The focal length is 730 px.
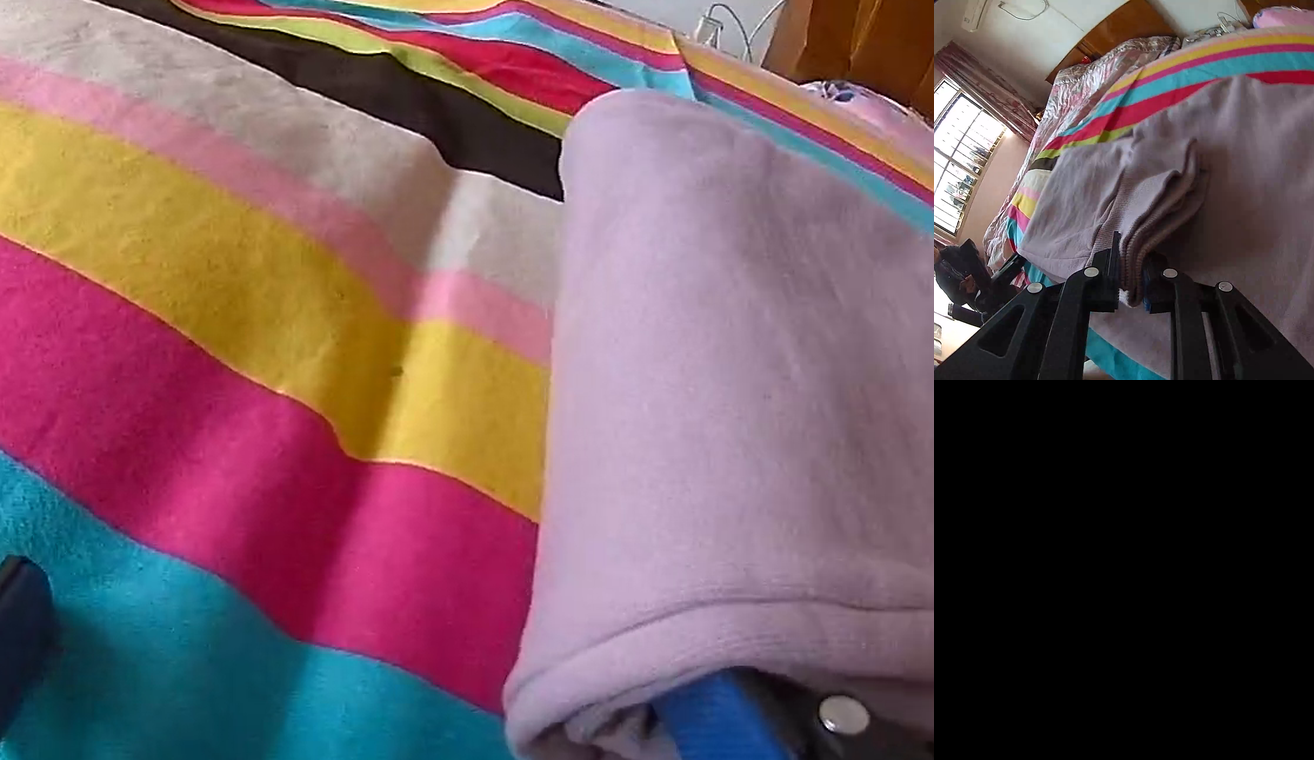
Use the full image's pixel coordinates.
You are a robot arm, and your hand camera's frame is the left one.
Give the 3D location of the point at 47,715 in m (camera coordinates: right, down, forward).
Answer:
(-0.061, 0.052, 0.088)

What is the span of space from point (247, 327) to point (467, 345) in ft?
0.177

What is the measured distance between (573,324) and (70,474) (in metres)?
0.109

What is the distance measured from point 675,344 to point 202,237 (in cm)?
10.7

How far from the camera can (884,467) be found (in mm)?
121

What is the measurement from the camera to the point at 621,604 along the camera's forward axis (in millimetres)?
100

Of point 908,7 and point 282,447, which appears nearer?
point 282,447

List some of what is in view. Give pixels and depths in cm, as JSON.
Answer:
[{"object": "striped blanket", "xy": [10, 345], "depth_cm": 12.5}]

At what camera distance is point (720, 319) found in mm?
137

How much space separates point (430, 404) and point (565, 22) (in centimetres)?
34.7

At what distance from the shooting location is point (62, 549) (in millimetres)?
107

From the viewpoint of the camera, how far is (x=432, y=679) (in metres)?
0.116

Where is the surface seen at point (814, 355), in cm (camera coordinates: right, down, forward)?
(7.1, -0.4, 13.6)

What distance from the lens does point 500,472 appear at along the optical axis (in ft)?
0.502

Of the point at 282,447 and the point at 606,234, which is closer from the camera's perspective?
the point at 282,447

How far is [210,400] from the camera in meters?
0.136

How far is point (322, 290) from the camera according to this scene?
0.168 m

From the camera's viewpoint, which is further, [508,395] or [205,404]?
[508,395]
